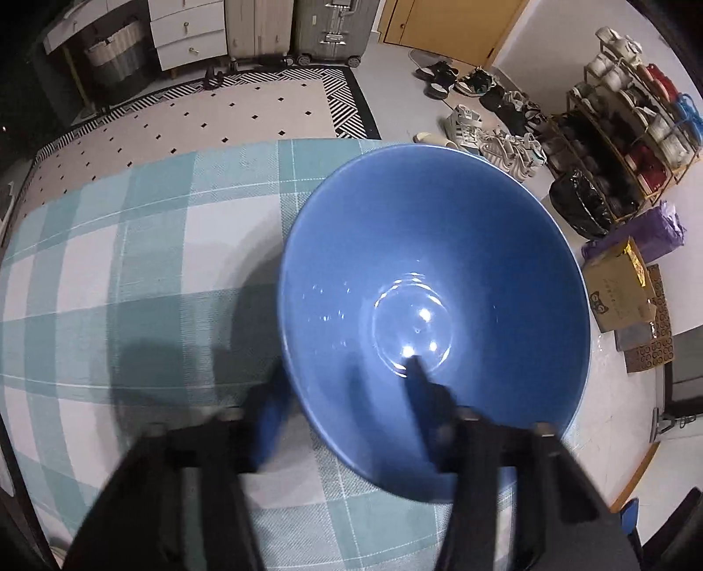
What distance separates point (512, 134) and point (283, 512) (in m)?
1.63

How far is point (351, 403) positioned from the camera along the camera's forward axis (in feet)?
0.36

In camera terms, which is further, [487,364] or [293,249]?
[487,364]

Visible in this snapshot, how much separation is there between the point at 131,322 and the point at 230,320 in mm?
81

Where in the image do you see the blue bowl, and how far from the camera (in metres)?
[433, 281], 0.168 metres

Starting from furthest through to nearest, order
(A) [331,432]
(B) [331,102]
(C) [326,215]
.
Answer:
(B) [331,102] → (C) [326,215] → (A) [331,432]

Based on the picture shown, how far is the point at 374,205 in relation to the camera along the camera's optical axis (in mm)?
128

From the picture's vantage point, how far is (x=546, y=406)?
106 millimetres

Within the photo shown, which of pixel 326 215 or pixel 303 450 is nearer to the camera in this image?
pixel 326 215

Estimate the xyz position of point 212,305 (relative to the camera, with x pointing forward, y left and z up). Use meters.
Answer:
(0.163, 0.090, -0.009)

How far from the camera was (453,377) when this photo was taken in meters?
0.16

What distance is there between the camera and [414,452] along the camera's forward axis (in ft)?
0.32

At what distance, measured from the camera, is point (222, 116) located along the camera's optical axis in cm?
76.4

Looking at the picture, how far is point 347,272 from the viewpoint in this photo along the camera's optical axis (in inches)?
5.16

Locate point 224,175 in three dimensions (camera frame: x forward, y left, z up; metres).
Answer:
(0.192, 0.103, 0.097)

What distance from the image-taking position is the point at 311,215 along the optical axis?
9.8cm

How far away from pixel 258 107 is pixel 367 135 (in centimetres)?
43.2

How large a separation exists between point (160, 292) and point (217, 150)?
13.5cm
